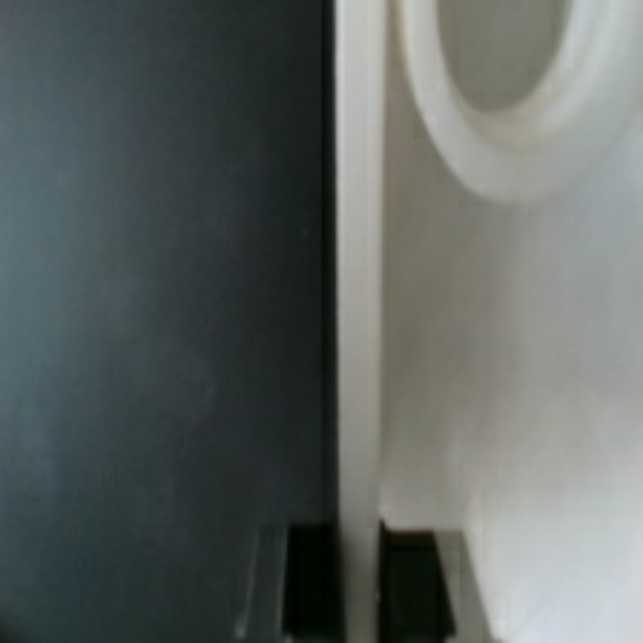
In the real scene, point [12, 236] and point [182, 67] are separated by 2 inches, point to point.
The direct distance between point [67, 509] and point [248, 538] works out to 2 inches.
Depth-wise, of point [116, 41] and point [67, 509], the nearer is point [116, 41].
